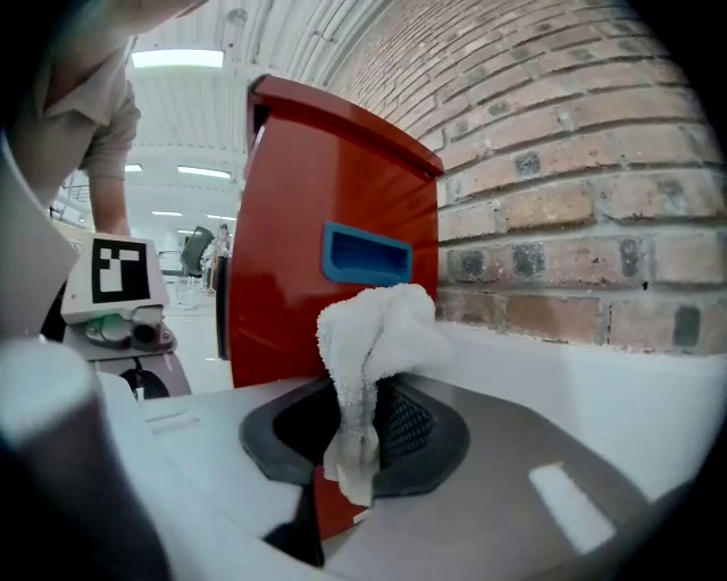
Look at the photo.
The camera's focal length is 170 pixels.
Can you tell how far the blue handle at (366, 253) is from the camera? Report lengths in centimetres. 12.4
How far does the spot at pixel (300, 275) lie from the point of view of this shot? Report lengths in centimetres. 10.0
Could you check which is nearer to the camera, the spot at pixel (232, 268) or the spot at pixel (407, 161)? spot at pixel (232, 268)
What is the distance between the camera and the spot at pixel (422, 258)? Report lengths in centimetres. 15.9
